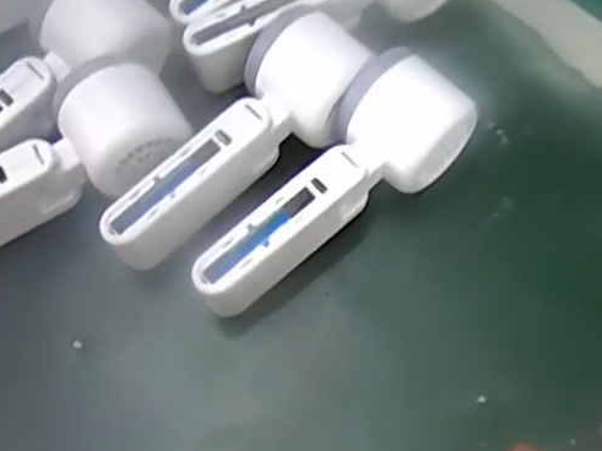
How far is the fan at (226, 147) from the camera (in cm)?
37.0
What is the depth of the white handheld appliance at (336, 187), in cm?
36.7
